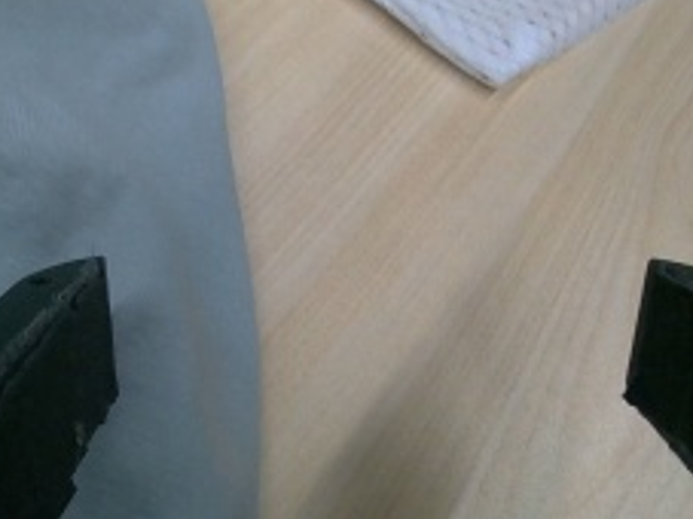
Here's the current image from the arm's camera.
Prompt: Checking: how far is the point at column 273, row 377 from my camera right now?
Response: 5.3 inches

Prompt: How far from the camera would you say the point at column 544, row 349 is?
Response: 5.8 inches

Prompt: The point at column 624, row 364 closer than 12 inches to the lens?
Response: Yes

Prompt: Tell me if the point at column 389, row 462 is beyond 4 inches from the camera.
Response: Yes

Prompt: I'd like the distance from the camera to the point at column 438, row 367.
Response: 5.6 inches

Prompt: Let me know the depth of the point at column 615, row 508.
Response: 5.3 inches

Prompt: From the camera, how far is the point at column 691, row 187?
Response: 6.8 inches

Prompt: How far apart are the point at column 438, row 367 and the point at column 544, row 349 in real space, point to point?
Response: 1.0 inches

